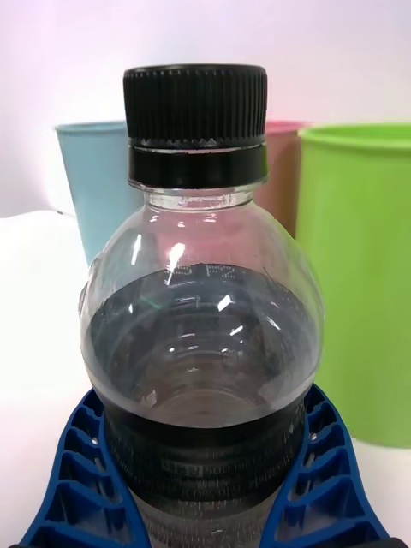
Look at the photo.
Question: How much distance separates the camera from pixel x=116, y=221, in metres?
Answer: I'd say 0.420 m.

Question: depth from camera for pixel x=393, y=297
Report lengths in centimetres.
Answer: Estimated at 21.1 cm.

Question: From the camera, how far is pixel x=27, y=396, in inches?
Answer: Depth: 12.9 in.

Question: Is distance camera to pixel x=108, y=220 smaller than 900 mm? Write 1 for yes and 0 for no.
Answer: 1

